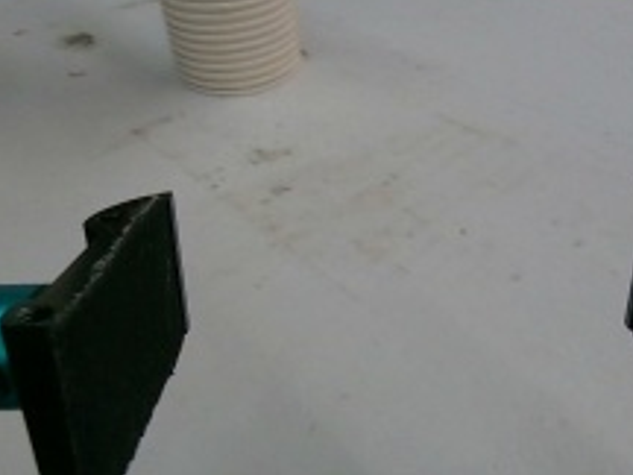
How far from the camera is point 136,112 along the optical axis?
1.159 ft

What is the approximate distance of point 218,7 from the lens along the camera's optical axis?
1.084 feet

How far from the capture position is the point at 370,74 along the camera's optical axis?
1.206ft

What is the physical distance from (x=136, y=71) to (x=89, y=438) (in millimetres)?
353

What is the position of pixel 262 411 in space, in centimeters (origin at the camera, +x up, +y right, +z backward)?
(-5.4, -1.6, -19.5)

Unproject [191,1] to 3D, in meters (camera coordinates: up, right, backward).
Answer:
(0.119, -0.062, -0.331)

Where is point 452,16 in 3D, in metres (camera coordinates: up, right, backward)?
(0.148, 0.092, -0.428)

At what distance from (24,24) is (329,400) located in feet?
1.318

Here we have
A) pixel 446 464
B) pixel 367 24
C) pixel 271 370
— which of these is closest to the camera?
pixel 446 464

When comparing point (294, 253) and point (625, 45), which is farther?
point (625, 45)

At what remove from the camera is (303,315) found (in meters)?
0.224

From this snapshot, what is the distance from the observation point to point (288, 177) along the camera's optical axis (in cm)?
29.3

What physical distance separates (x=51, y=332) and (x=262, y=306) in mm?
161

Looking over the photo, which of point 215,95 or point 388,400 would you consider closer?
point 388,400

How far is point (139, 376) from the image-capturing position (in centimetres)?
9.1

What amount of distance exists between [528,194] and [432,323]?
87mm

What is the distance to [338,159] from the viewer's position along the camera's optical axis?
0.301m

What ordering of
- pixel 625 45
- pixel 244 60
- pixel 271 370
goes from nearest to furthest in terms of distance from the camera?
pixel 271 370, pixel 244 60, pixel 625 45

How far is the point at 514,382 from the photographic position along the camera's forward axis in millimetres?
194

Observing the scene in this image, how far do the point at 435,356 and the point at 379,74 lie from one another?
0.684 feet

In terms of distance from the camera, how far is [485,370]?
0.198 metres

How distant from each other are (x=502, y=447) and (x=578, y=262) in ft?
0.288

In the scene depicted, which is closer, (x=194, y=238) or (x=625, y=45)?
(x=194, y=238)
